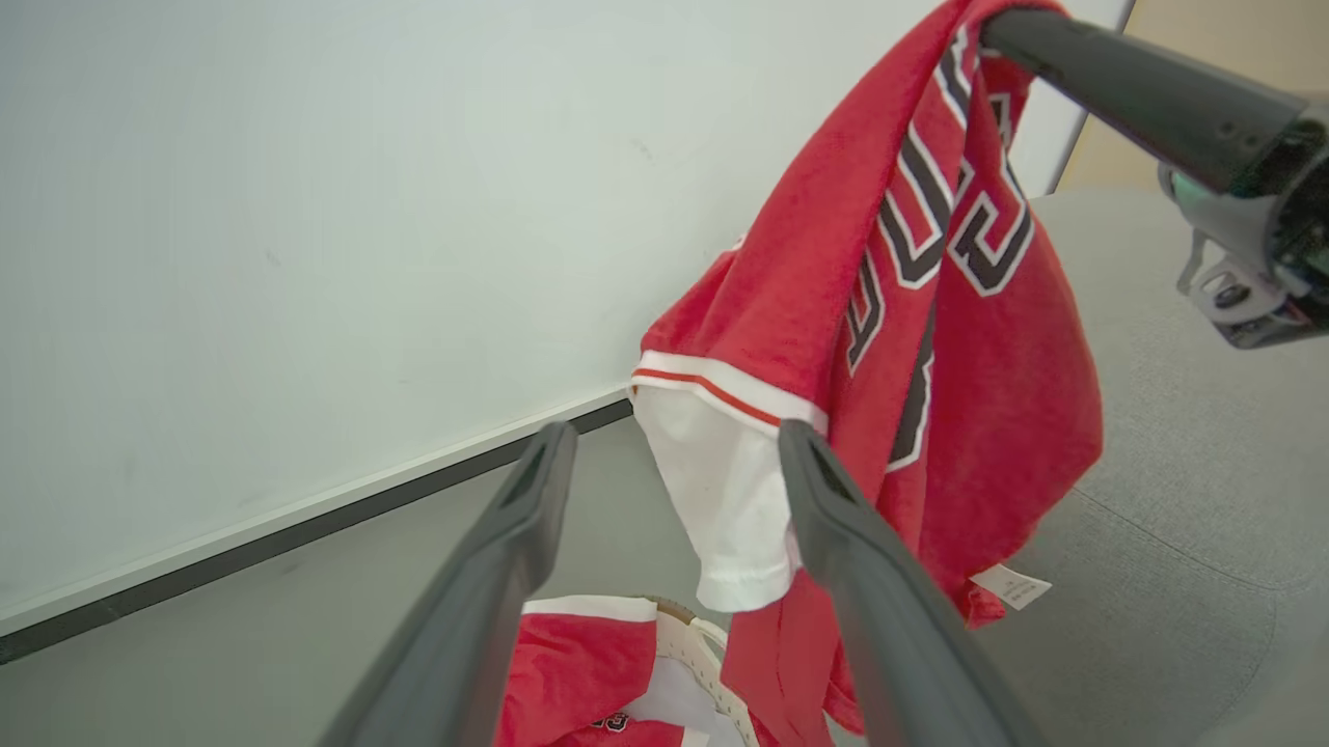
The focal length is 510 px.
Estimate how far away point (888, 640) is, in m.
0.064
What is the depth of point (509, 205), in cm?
59.4
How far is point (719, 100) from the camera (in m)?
0.670
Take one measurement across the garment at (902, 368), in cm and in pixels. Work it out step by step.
Actual size ≈ 17.1 cm
Edges: (642, 426), (1080, 330)
Size in pixels = sqrt((1080 - 642)^2 + (426 - 330)^2) = 448 px
